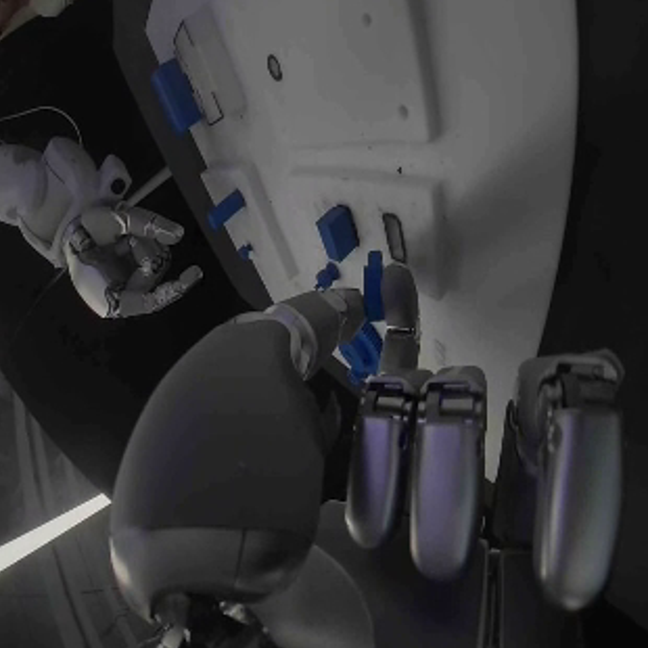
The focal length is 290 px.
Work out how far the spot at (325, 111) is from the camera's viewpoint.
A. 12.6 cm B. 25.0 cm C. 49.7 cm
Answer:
A
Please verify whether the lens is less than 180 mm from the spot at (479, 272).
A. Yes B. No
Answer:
A
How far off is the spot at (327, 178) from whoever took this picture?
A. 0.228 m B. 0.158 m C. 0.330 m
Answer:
B
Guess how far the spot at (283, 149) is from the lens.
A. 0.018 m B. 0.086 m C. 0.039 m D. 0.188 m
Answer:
D
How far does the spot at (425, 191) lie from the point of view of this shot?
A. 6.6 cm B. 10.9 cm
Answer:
B
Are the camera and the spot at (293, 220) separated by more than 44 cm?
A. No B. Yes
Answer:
A
